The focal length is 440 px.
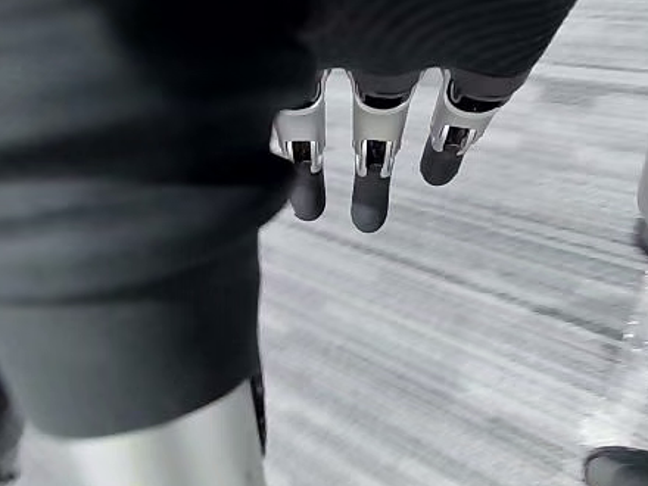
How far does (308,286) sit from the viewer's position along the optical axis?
68.4 cm

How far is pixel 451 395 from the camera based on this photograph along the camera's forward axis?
0.550m

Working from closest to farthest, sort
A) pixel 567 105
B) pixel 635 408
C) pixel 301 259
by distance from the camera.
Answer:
pixel 635 408
pixel 567 105
pixel 301 259

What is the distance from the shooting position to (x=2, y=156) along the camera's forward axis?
4.7 cm

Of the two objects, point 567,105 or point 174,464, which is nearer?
point 174,464

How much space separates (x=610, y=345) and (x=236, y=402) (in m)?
0.529

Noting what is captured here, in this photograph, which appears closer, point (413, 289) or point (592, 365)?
point (592, 365)

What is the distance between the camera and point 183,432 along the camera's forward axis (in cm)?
6.1

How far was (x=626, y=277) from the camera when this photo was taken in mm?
478

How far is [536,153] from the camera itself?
1.777ft

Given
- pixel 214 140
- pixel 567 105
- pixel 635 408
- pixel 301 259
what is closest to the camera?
pixel 214 140

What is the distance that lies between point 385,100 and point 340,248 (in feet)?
1.783

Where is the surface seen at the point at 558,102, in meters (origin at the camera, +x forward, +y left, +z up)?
(0.538, -0.288, 0.173)

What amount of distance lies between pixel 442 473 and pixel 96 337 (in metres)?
0.582

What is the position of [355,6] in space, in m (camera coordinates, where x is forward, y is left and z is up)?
(0.065, -0.005, 0.034)

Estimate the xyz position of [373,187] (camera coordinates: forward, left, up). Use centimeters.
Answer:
(16.5, -1.8, 2.1)

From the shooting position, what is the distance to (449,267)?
1.887ft

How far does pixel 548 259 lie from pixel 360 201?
42.8cm

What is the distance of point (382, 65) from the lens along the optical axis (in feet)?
0.266

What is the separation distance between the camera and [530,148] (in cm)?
54.7

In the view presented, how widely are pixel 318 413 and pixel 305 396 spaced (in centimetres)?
3.1

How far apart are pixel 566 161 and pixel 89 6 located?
0.580m
